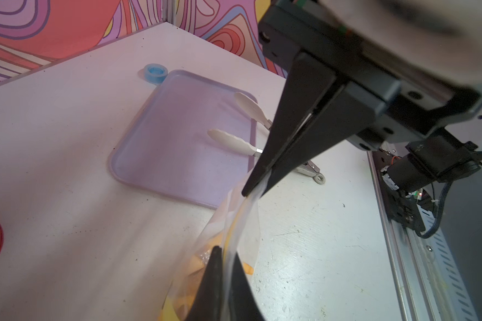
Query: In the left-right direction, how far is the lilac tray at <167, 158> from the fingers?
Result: left by 91 mm
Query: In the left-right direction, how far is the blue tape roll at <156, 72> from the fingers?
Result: left by 154 mm
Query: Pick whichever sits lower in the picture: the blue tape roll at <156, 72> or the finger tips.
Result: the finger tips
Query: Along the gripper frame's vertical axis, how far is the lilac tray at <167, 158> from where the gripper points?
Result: down by 59 mm
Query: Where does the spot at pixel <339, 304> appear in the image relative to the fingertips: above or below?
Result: below
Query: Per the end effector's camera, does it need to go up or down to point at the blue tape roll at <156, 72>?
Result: up
